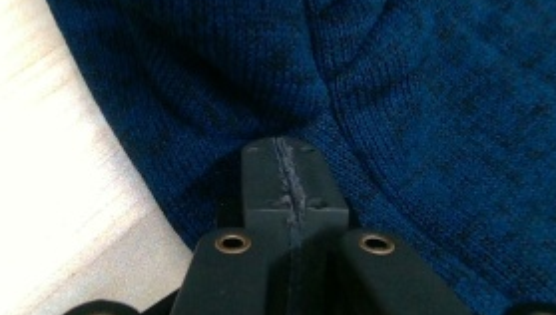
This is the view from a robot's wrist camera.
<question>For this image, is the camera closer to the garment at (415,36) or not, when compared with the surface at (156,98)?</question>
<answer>no</answer>
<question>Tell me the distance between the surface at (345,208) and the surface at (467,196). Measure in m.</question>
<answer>0.075 m</answer>
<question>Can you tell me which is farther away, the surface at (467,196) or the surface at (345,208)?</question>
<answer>the surface at (467,196)</answer>
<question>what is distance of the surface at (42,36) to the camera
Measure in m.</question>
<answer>0.118 m</answer>
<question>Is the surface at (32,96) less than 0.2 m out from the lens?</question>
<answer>yes</answer>
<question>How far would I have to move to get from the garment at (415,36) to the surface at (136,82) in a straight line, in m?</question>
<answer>0.090 m</answer>
